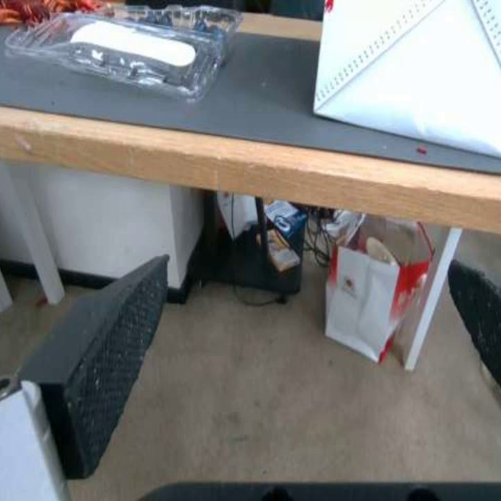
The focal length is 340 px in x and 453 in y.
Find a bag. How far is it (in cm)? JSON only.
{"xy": [378, 270], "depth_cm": 104.0}
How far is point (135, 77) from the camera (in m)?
0.318
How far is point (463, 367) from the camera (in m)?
1.203
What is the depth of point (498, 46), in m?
0.254
